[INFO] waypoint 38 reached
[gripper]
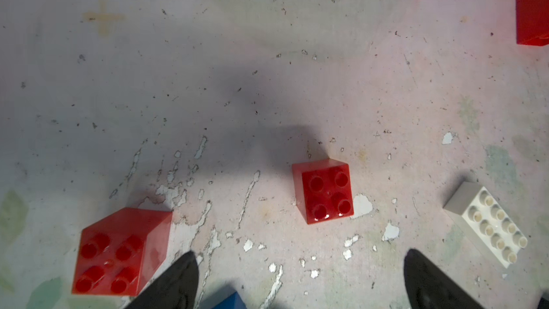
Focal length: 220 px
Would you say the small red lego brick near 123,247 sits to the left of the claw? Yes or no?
yes
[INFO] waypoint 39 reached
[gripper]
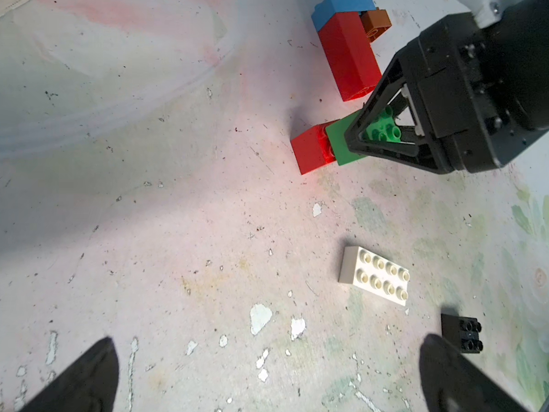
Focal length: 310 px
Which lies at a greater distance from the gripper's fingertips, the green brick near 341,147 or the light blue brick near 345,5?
light blue brick
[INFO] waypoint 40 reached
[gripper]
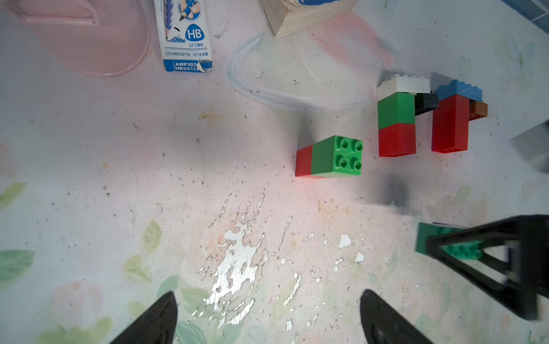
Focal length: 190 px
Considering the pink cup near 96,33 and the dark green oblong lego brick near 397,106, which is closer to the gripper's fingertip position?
pink cup
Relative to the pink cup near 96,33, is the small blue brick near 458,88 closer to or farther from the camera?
farther
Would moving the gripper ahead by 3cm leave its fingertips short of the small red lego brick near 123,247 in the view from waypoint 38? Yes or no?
no
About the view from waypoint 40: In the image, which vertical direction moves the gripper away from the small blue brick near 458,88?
down
